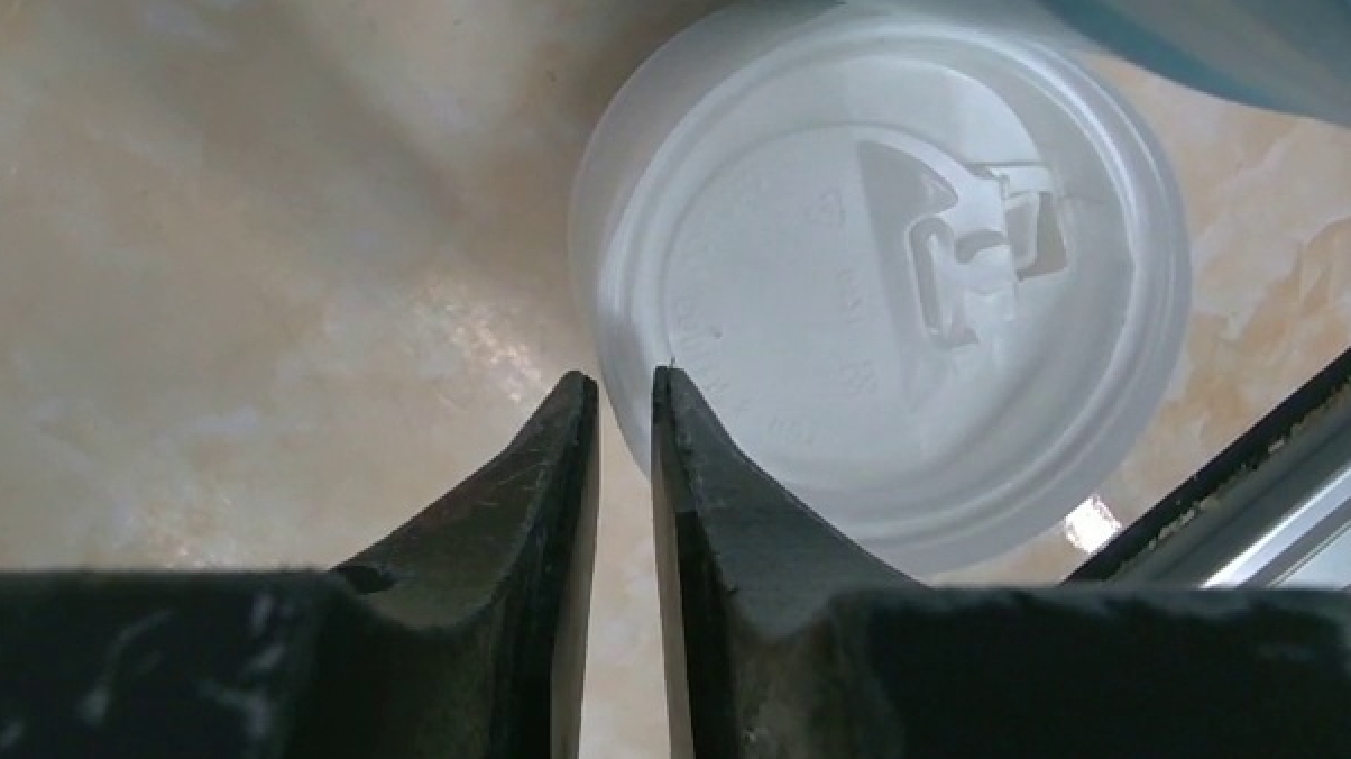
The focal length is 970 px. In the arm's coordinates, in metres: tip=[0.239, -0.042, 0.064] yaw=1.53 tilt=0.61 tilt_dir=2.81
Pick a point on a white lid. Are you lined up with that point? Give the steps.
White lid: pixel (885, 248)
Spot straight below the gripper: (615, 365)
Offset right in the image ≈ 0.045 m
Offset up in the image ≈ 0.018 m
Image right, in the arm's axes = (cos(yaw), sin(yaw)) = (cos(1.53), sin(1.53)) = (0.041, 0.999)
Image up, in the arm's axes = (-sin(yaw), cos(yaw)) = (-0.999, 0.041)
Move = offset right * image right + offset up * image up = 0.045 * (0.041, 0.999) + 0.018 * (-0.999, 0.041) = (-0.016, 0.046) m
Goal = tip + move = (0.239, -0.042) + (-0.016, 0.046) = (0.223, 0.004) m
Length of the move = sqrt((-0.016)^2 + 0.046^2) = 0.049 m
Lined up (within 0.02 m)? 0.049 >= 0.02, so no
